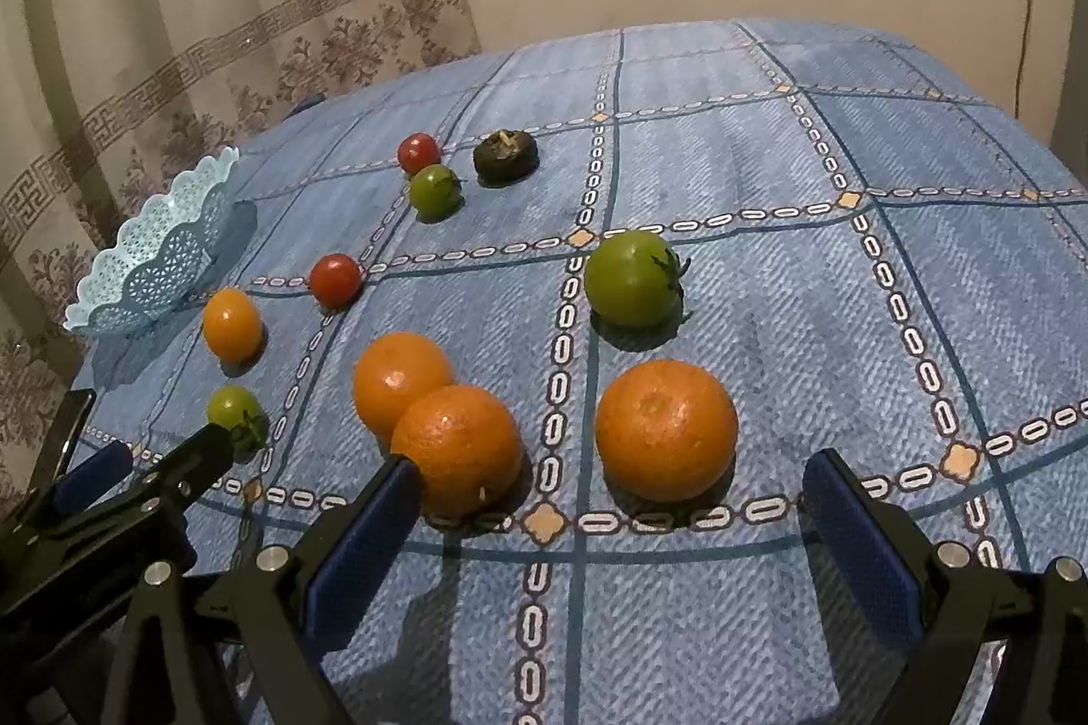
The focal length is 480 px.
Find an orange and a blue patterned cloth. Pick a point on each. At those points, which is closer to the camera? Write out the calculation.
Orange: pixel (664, 419), depth ≈ 11.2 cm
Blue patterned cloth: pixel (909, 294), depth ≈ 15.3 cm
Depths: 11.2 < 15.3
Closer to the camera: orange
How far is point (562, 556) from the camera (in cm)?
12.0
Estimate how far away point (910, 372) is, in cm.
13.4
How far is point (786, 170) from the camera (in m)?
0.220
